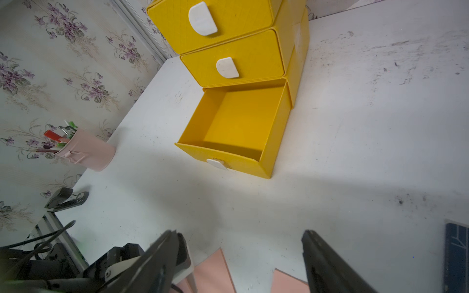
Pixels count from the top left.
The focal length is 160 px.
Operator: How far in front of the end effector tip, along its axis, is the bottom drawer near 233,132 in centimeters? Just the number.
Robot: 26.6
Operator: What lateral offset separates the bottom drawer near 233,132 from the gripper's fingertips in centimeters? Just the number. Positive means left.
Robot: +0.6
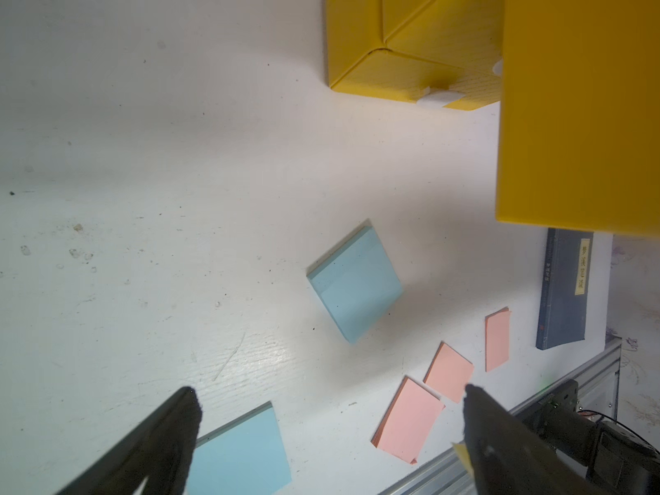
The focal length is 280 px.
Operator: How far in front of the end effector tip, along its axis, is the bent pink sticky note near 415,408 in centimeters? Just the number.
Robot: 15.0
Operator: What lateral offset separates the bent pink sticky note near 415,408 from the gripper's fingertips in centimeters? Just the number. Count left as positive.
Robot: -9.2
